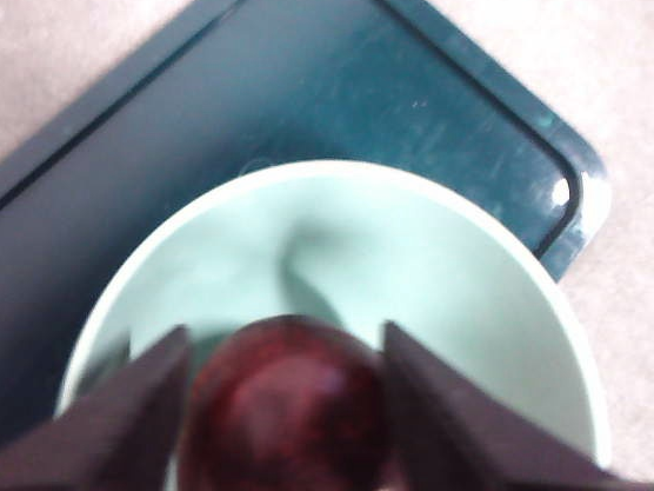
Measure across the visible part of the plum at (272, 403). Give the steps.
Actual size ≈ 4.0 cm
Endpoints: (188, 403), (385, 403)
Size in the image = 385 − 188 = 197 px
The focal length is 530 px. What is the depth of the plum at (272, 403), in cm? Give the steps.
Distance from the camera = focal length × actual size / size in the image = 530 × 4.0 / 197 = 10.8 cm
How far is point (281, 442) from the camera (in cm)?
10.0
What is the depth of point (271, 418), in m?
0.101
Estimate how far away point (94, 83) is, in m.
0.192
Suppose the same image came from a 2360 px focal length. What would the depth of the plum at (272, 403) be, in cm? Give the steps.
Distance from the camera = focal length × actual size / size in the image = 2360 × 4.0 / 197 = 47.9 cm
